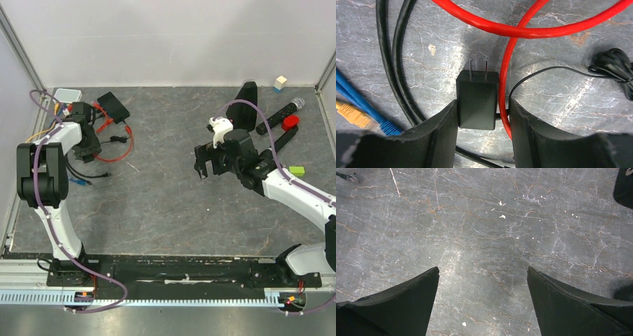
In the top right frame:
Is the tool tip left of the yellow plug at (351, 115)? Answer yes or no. No.
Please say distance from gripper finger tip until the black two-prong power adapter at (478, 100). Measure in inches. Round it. ~1 in.
